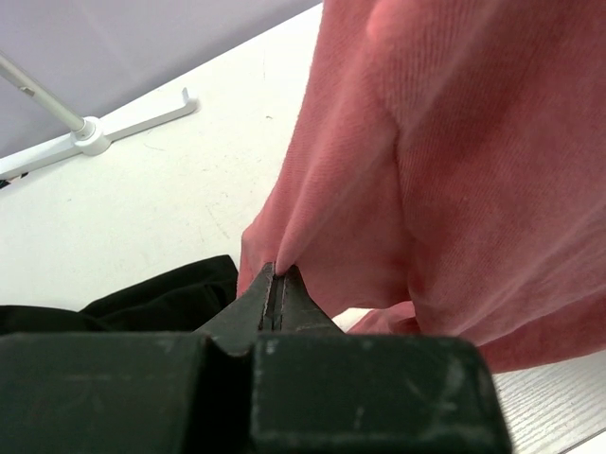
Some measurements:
1. Compute the depth of the spot at (94, 176) in camera coordinates. Measure in cm.
58.8 centimeters
2. How far apart, point to point, are the spot at (259, 137) and the spot at (226, 78)? Measure in cm.
14.0 centimeters
3. Kindly provide the distance between the spot at (270, 56) and the spot at (281, 61). Measure in cm.
2.4 centimeters
4. Now find how far the spot at (247, 111) is from the spot at (53, 42). Measure in cm.
28.4 centimeters
